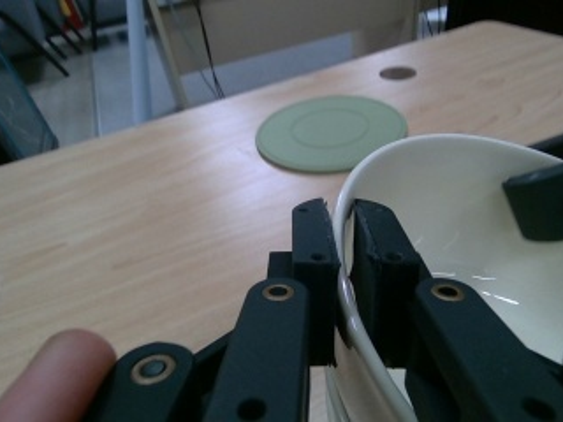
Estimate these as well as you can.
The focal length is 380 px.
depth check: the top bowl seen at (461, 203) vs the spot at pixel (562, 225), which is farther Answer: That would be the top bowl seen at (461, 203).
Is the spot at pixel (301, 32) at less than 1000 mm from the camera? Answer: no
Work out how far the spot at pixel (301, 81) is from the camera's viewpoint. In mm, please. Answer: It's roughly 524 mm from the lens.
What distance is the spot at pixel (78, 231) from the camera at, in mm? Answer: About 343 mm.
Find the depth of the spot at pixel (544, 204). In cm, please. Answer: Its depth is about 9.9 cm.
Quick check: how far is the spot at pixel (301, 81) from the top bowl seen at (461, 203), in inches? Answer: Around 16.7 in, point to point.
